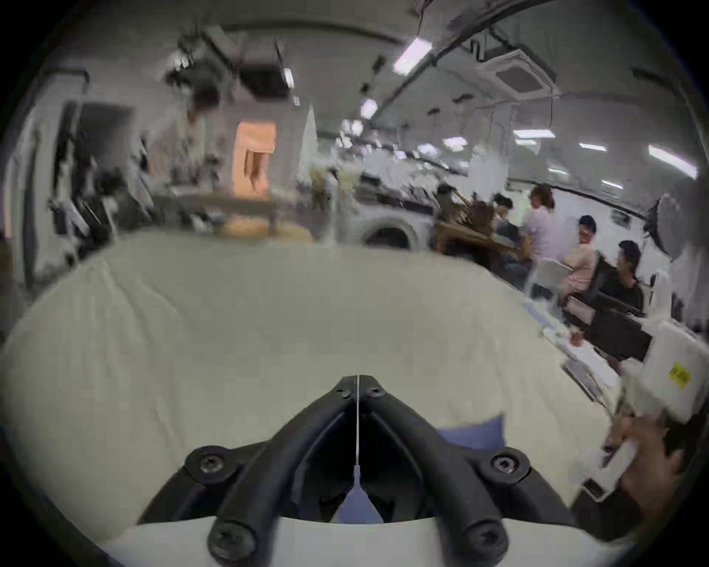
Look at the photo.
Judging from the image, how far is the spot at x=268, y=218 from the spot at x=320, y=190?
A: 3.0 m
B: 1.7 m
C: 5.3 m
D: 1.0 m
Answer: C
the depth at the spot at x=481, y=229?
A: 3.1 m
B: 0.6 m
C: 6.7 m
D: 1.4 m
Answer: D
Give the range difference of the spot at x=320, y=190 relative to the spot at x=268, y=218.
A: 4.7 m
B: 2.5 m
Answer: A
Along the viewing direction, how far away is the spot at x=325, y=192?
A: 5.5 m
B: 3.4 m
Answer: A
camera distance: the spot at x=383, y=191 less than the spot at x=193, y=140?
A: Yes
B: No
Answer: A
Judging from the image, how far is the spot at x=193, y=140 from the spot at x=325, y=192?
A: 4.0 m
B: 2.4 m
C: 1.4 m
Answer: A
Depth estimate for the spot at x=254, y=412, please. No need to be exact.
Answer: 0.2 m
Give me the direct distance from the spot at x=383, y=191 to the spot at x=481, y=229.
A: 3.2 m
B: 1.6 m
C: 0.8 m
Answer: C
